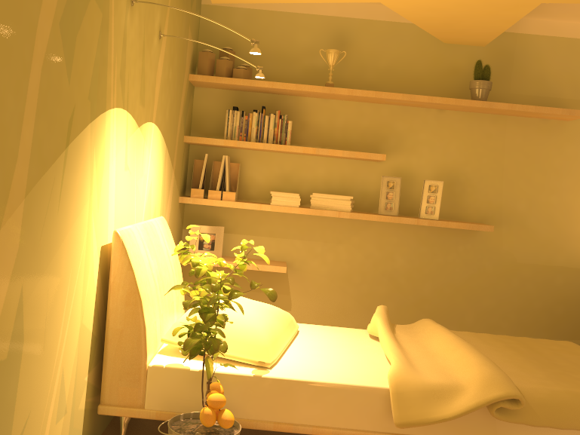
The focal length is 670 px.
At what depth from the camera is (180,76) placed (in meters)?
4.02

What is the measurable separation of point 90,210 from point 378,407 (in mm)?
1310

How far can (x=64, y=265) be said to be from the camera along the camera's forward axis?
2.09m

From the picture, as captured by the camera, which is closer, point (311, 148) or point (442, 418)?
point (442, 418)

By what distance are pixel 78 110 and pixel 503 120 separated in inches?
134

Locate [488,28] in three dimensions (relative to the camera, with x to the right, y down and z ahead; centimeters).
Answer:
(118, -112, 404)

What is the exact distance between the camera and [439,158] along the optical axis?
4.71 meters

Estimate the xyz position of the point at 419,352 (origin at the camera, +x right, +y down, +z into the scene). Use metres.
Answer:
(0.59, 0.61, 3.04)

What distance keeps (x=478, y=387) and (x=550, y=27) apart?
10.2 ft

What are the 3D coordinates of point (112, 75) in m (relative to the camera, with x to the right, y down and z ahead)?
(-0.66, -0.52, 2.46)

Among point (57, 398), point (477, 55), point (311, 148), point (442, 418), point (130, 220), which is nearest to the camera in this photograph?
point (57, 398)

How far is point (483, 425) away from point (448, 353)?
1.42ft

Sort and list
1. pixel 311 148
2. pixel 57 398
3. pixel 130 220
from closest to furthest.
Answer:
pixel 57 398 → pixel 130 220 → pixel 311 148

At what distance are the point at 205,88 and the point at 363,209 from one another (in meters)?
1.39

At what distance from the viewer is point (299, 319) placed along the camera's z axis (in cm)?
476

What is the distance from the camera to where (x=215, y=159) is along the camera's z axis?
469 centimetres

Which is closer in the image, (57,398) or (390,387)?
(57,398)

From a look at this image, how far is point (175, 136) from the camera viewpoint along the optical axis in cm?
402

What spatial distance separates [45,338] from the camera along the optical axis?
197cm

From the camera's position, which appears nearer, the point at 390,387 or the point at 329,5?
the point at 390,387

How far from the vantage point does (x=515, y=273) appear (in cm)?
476

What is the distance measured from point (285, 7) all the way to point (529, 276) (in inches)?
99.9

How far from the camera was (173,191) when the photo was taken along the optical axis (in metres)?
4.13
